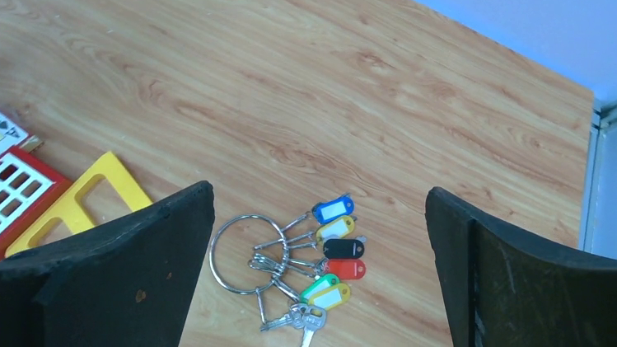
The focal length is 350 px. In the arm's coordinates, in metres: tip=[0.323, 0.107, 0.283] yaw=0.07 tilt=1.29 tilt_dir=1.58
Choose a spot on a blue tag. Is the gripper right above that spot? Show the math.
Blue tag: at (335, 208)
Where the gripper would land: (277, 258)
Offset right in the picture ≈ 0.064 m
Offset up in the picture ≈ 0.057 m
Picture right, in the arm's axes = (cos(yaw), sin(yaw)) = (cos(0.07), sin(0.07)) = (0.998, 0.070)
Picture up, in the arm's axes = (-sin(yaw), cos(yaw)) = (-0.070, 0.998)
Move = offset right × picture right + offset up × picture up = 0.064 × (0.998, 0.070) + 0.057 × (-0.070, 0.998) = (0.060, 0.061) m
Target = tip + move = (0.323, 0.107) + (0.060, 0.061) = (0.383, 0.168) m
Length of the move = √(0.060² + 0.061²) = 0.086 m
Lined up (within 0.02 m)? 0.086 ≥ 0.02, so no
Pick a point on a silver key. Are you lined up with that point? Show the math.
Silver key: at (315, 314)
Where the gripper would land: (277, 258)
Offset right in the picture ≈ 0.044 m
Offset up in the picture ≈ -0.056 m
Picture right, in the arm's axes = (cos(yaw), sin(yaw)) = (cos(0.07), sin(0.07)) = (0.998, 0.070)
Picture up, in the arm's axes = (-sin(yaw), cos(yaw)) = (-0.070, 0.998)
Move = offset right × picture right + offset up × picture up = 0.044 × (0.998, 0.070) + (-0.056) × (-0.070, 0.998) = (0.048, -0.053) m
Target = tip + move = (0.323, 0.107) + (0.048, -0.053) = (0.371, 0.054) m
Length of the move = √(0.048² + (-0.053)²) = 0.072 m
Lined up (within 0.02 m)? 0.072 ≥ 0.02, so no
